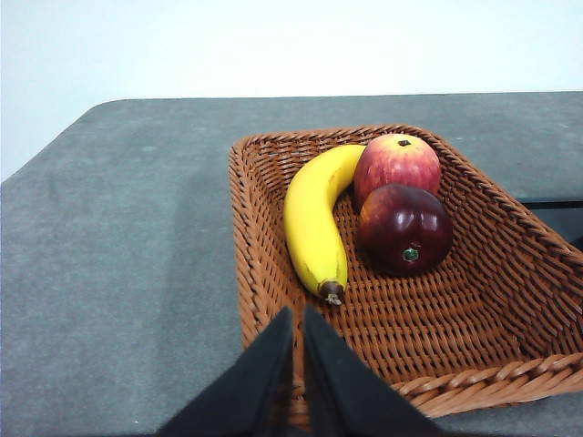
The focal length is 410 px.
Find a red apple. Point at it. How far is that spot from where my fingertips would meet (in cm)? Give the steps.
Where the fingertips would meet: pixel (301, 318), depth ≈ 12.3 cm
Red apple: pixel (398, 164), depth ≈ 31.5 cm
Forward = object depth − fingertip depth = 31.5 − 12.3 = 19.2 cm
Right of the fingertips ≈ 7.5 cm
Down from the fingertips ≈ -7.1 cm
Straight-line distance = √(forward² + right² + down²) = √(19.2² + 7.5² + (-7.1)²) = 21.8 cm
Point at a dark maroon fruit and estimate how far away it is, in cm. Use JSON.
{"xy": [405, 230], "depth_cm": 26.9}
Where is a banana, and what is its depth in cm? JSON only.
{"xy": [314, 228], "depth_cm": 28.2}
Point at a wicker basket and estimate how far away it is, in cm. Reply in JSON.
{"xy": [510, 274], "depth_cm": 26.4}
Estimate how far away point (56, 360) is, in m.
0.25
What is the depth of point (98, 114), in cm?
62.1
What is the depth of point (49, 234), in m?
0.35
